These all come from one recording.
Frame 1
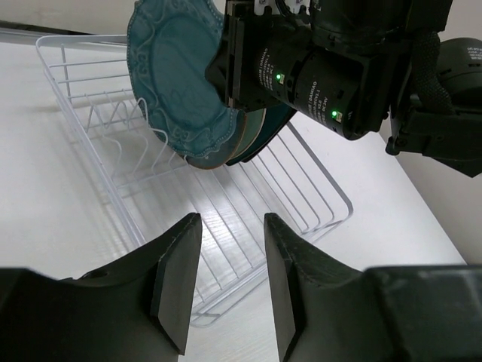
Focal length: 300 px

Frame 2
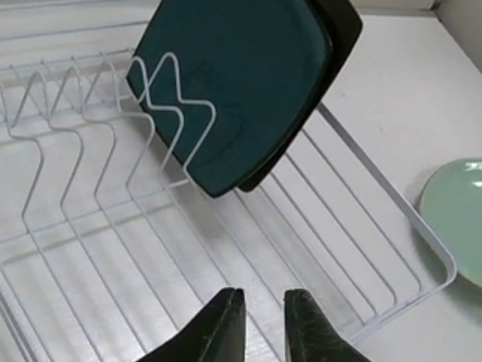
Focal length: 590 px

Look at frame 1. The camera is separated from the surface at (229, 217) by 19 inches.
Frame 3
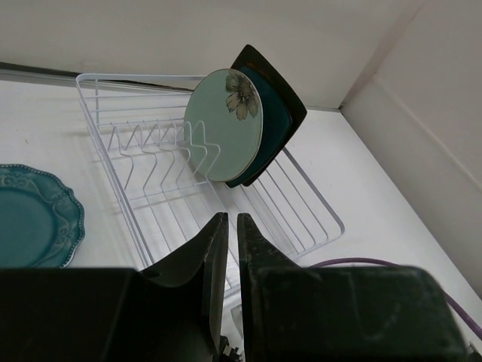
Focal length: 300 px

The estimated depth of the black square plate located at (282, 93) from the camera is 19 inches.
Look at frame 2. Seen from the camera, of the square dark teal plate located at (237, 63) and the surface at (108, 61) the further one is the surface at (108, 61).
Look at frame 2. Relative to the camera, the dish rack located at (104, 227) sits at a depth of 19 inches.
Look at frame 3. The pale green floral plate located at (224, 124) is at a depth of 20 inches.
